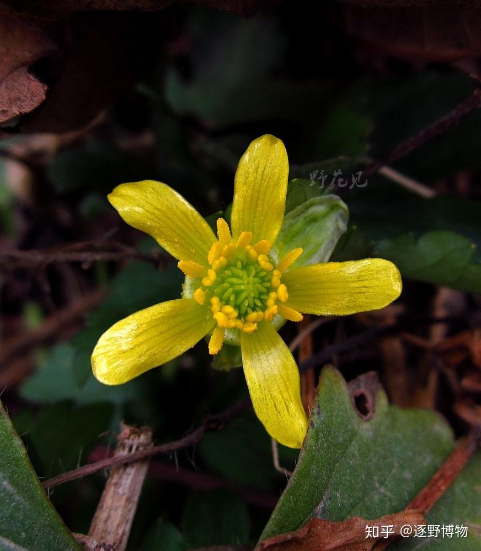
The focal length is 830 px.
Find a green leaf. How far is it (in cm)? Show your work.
Position in the image: (359, 459)
Edge pixels: (261, 536), (438, 417)
Apparent span = √((438 − 261)² + (536 − 417)²) = 213 px
Physical span ≈ 1.1 cm
Depth = focal length × physical span / apparent span = 830 × 1.1 / 213 = 4.3 cm
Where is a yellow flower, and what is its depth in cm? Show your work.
Position in the image: (237, 287)
Edge pixels: (109, 199), (380, 307)
Apparent span = √((380 − 109)² + (307 − 199)²) = 292 px
Physical span ≈ 1.5 cm
Depth = focal length × physical span / apparent span = 830 × 1.5 / 292 = 4.3 cm
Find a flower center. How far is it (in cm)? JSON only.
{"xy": [241, 284], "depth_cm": 4.4}
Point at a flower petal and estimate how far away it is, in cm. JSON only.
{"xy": [273, 384], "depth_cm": 4.2}
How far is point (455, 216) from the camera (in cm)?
5.6
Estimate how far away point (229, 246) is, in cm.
4.4
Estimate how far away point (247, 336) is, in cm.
4.4
